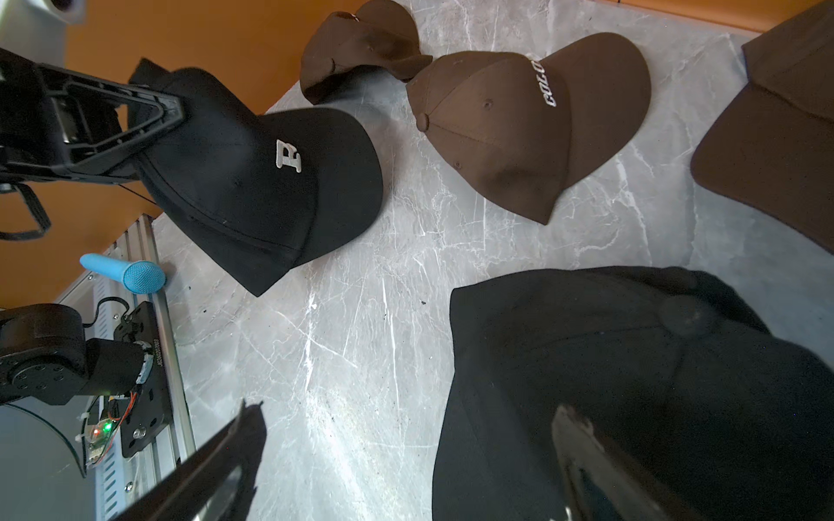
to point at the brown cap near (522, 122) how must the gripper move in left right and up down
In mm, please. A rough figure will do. 98 mm right; 70 mm up
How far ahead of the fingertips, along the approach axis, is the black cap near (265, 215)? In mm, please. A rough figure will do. approx. 205 mm
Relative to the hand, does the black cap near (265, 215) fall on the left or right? left
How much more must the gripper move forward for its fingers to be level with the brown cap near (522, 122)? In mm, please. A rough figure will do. approx. 214 mm
